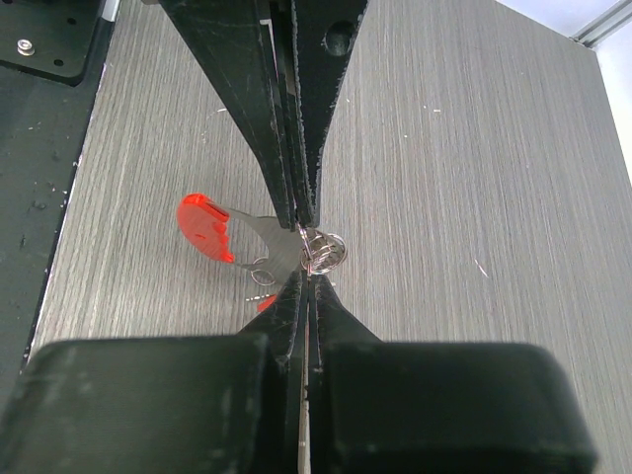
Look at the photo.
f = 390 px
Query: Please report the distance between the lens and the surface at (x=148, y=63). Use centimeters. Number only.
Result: 31.6
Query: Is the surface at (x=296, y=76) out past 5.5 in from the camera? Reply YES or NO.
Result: NO.
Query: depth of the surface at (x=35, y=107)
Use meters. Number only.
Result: 0.270
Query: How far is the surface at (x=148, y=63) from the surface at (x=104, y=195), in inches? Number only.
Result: 4.8
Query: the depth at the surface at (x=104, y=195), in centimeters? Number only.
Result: 27.2
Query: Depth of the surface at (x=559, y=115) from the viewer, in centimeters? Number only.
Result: 55.2
